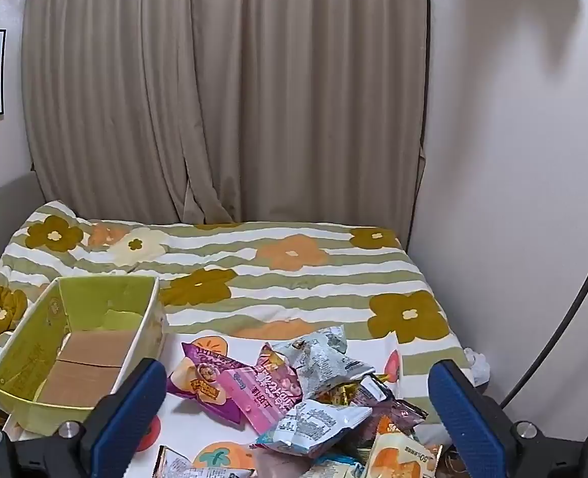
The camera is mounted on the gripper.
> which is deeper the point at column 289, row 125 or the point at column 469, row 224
The point at column 289, row 125 sits farther back.
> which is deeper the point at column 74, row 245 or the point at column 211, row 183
The point at column 211, row 183 sits farther back.
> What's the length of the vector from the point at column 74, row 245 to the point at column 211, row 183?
Around 69.2cm, point to point.
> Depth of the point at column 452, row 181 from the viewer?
Around 111.6cm.
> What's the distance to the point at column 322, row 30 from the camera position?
The point at column 322, row 30 sits about 116.5cm away.
